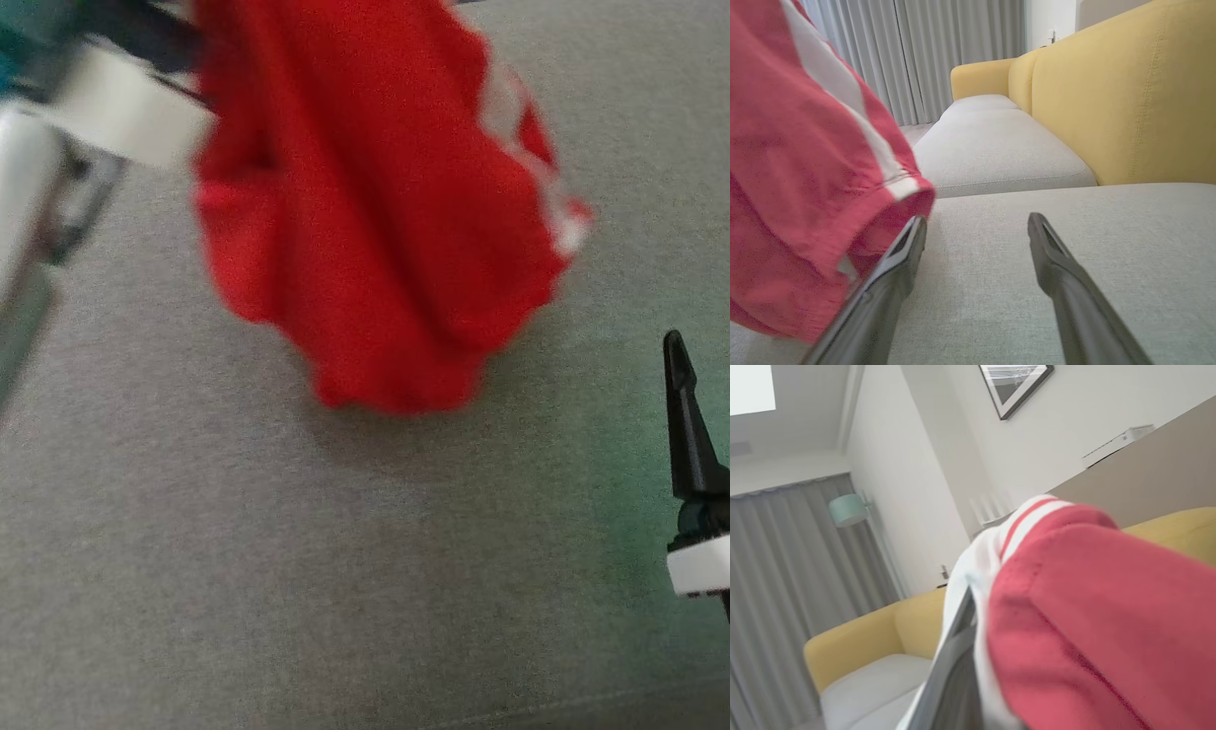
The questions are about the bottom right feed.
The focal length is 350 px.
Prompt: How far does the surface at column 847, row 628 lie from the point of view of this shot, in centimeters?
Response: 257.8 centimeters

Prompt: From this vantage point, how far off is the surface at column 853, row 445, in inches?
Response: 127.4 inches

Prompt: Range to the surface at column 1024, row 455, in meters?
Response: 1.701 meters

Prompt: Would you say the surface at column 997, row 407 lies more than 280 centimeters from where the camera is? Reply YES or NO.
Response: NO

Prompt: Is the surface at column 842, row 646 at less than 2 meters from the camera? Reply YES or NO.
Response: NO

